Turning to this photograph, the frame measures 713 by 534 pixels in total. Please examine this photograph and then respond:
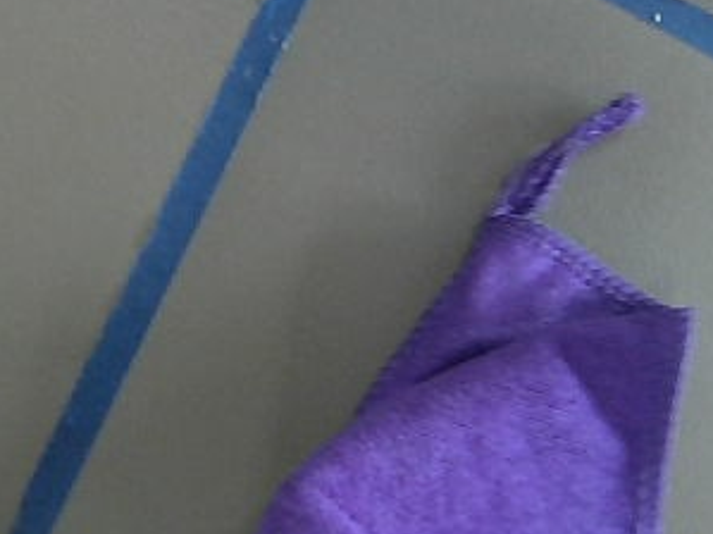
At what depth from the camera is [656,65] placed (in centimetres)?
29.5

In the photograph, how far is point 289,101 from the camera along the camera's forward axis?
0.272 meters

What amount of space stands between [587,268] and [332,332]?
6.6cm

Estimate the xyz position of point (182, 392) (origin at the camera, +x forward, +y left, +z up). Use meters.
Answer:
(0.263, 0.042, -0.030)

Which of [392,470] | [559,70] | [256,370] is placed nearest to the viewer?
[392,470]

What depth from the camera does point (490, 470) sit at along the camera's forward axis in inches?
9.94

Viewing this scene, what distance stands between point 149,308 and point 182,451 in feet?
0.116

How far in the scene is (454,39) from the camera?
0.283 meters

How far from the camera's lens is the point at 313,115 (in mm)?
273

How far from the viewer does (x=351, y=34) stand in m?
0.276

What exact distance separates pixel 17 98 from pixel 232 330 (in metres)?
0.076

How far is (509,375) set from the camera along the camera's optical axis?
0.851ft

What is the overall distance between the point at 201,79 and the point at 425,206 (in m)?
0.064

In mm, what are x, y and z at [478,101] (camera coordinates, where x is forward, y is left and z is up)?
(284, -30, 42)

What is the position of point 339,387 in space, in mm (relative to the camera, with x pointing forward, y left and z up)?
(272, 4, -30)

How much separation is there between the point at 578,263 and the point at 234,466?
0.099m

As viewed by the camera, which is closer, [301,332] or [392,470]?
[392,470]

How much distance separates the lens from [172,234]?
0.865ft

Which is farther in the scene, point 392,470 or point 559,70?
point 559,70

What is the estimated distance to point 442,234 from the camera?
0.280m

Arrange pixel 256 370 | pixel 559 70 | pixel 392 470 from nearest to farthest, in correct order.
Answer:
pixel 392 470, pixel 256 370, pixel 559 70

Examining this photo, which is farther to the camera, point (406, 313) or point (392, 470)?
point (406, 313)

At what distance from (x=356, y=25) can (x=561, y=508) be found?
0.125 meters
